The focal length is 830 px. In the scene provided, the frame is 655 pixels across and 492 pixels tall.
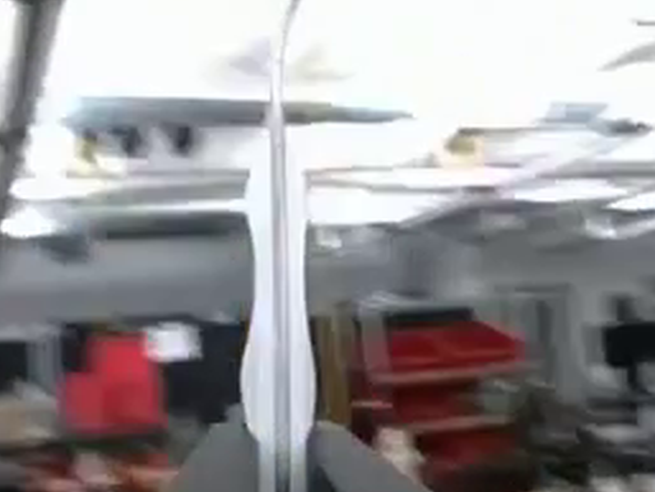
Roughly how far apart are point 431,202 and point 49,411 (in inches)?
146.58

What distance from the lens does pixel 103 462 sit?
2108 mm

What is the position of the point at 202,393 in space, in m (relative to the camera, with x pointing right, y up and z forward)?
(-0.776, -0.907, 4.941)

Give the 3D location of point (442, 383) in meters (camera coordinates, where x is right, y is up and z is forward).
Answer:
(0.687, -0.865, 5.240)

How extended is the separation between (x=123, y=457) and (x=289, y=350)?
2174 mm

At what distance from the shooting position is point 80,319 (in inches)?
187.97

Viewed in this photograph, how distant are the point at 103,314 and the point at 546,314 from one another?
2803 millimetres

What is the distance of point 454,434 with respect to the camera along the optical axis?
517.4cm

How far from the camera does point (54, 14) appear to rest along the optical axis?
6.939 feet

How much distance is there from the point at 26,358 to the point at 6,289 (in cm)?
54.0

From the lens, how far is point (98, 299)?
4.872 meters

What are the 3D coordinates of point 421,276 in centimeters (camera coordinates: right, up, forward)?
(57.4, -20.7, 544.5)

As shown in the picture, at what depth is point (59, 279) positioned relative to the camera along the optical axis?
190.36 inches

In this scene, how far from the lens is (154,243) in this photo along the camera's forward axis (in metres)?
5.067

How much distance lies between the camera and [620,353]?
5.487 metres

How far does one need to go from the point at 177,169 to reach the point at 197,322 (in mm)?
956

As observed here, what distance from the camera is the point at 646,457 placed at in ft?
9.629
